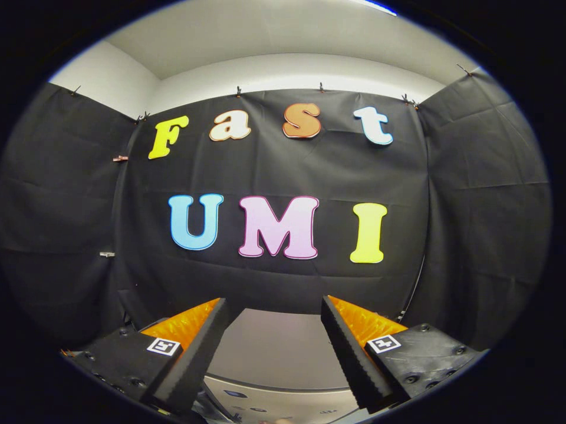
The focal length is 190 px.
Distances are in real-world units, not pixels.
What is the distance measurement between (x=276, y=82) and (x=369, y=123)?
66.7 centimetres

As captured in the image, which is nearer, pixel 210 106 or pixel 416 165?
pixel 416 165

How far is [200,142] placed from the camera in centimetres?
94.0

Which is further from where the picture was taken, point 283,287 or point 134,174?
point 134,174

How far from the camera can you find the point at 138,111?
1.083 metres

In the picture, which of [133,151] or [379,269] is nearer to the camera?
[379,269]

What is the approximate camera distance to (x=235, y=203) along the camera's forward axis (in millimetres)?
867

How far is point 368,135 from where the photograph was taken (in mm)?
814

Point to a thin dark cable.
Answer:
[415, 285]

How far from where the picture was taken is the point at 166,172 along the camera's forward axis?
0.941 m

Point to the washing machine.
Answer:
[276,353]

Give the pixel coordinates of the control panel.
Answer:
(276, 403)

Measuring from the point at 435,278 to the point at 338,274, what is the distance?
0.463 metres

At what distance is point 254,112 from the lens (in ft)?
3.028

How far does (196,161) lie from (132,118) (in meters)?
0.998

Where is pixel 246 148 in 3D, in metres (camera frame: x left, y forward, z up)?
(0.180, 0.899, 0.366)

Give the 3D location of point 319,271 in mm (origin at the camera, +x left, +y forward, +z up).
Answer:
(-158, 773, -286)

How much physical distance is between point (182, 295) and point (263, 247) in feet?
1.806

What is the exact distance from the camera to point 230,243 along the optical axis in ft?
2.771

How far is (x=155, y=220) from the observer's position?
90.4 cm
